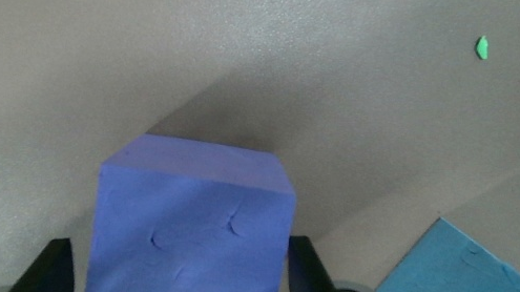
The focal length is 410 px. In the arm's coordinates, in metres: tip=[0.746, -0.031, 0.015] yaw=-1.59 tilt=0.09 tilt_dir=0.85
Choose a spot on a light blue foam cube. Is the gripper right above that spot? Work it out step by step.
Light blue foam cube: at (468, 282)
Where the gripper would land: (180, 248)
Offset right in the picture ≈ 0.102 m
Offset up in the picture ≈ -0.002 m
Picture right, in the arm's axes = (cos(yaw), sin(yaw)) = (cos(-1.59), sin(-1.59)) = (-0.019, -1.000)
Picture up, in the arm's axes = (-sin(yaw), cos(yaw)) = (1.000, -0.019)
Move = offset right * picture right + offset up * picture up = 0.102 * (-0.019, -1.000) + (-0.002) * (1.000, -0.019) = (-0.004, -0.102) m
Target = tip + move = (0.746, -0.031) + (-0.004, -0.102) = (0.742, -0.133) m
Length of the move = sqrt((-0.004)^2 + (-0.102)^2) = 0.102 m
Lined up (within 0.02 m)? 0.102 >= 0.02, so no
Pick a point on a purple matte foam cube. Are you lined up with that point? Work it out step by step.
Purple matte foam cube: at (187, 250)
Where the gripper would land: (180, 248)
Offset right in the picture ≈ 0.008 m
Offset up in the picture ≈ 0.017 m
Picture right, in the arm's axes = (cos(yaw), sin(yaw)) = (cos(-1.59), sin(-1.59)) = (-0.019, -1.000)
Picture up, in the arm's axes = (-sin(yaw), cos(yaw)) = (1.000, -0.019)
Move = offset right * picture right + offset up * picture up = 0.008 * (-0.019, -1.000) + 0.017 * (1.000, -0.019) = (0.017, -0.008) m
Target = tip + move = (0.746, -0.031) + (0.017, -0.008) = (0.763, -0.039) m
Length of the move = sqrt(0.017^2 + (-0.008)^2) = 0.019 m
Lined up (within 0.02 m)? 0.019 < 0.02, so yes
